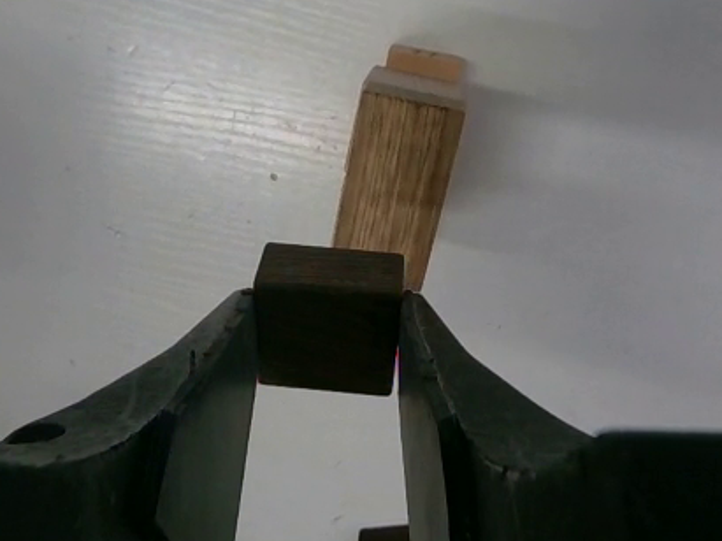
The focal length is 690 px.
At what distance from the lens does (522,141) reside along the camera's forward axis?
24.9 cm

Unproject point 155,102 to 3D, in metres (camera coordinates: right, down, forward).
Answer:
(-0.079, -0.065, 0.261)

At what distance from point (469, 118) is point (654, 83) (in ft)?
0.21

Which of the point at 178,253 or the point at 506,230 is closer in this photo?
the point at 506,230

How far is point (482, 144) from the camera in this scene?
9.93 inches

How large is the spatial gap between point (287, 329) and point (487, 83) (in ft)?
0.46

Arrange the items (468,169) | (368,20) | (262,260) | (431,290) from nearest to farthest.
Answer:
(262,260) → (368,20) → (468,169) → (431,290)

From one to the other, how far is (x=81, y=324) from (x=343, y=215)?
0.17 meters

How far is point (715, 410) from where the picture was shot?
29.0 cm

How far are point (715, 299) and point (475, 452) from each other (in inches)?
9.30

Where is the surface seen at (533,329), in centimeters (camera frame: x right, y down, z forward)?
(7.0, 2.4, 28.5)

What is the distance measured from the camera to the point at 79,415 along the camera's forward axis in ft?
0.28

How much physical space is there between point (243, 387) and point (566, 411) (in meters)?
0.21

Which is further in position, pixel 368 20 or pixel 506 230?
pixel 506 230

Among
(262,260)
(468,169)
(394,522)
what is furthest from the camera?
(394,522)

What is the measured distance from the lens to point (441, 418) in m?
0.08

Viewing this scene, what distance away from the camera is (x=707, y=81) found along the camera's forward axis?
0.23m

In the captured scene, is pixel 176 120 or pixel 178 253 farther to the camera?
pixel 178 253

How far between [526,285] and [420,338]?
0.558 ft

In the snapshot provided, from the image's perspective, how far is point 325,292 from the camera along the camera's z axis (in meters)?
0.14

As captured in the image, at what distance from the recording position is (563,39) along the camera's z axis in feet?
0.76

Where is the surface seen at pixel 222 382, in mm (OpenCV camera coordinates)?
(-22, 17, 110)

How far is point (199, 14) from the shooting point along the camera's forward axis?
24.4cm
